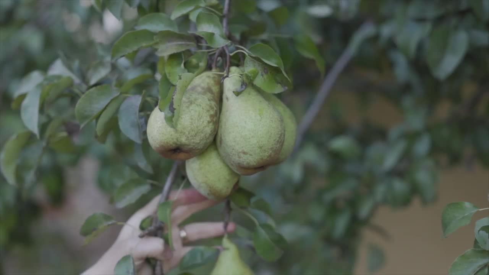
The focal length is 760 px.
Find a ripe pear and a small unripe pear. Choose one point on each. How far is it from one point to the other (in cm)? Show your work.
Ripe pear: pixel (248, 128), depth ~ 70.8 cm
Small unripe pear: pixel (188, 121), depth ~ 71.5 cm
Offset in the image plane ~ 5.6 cm
Depth offset = 71.5 - 70.8 = 0.7 cm
Distance = sqrt(offset in the image plane**2 + depth offset**2) = sqrt(5.6**2 + 0.7**2) = 5.6 cm
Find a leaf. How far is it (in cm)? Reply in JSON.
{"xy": [177, 99], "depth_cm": 70.2}
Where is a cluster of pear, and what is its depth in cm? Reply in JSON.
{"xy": [224, 131], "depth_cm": 72.4}
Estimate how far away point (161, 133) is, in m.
0.717
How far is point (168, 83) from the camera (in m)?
0.759
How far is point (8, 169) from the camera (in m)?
0.933
